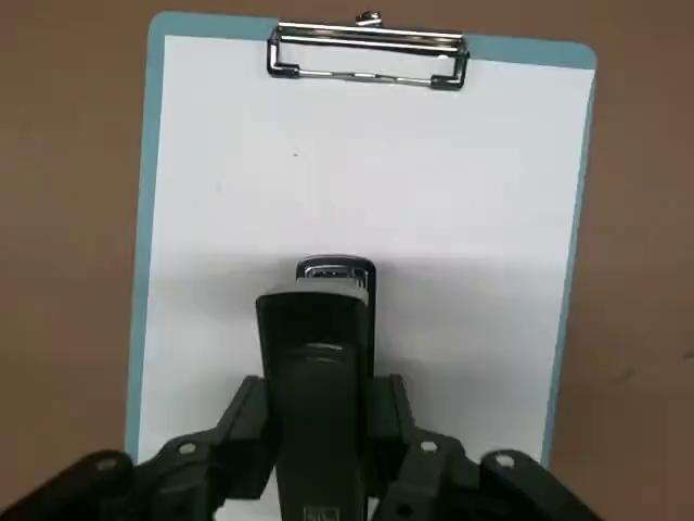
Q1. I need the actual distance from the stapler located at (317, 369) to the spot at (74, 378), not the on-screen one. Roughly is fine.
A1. about 17 cm

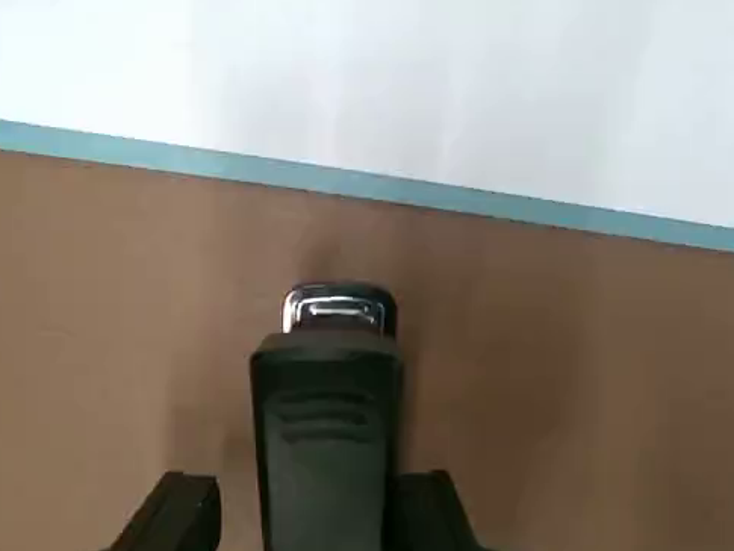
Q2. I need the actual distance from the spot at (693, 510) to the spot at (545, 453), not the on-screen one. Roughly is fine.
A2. about 6 cm

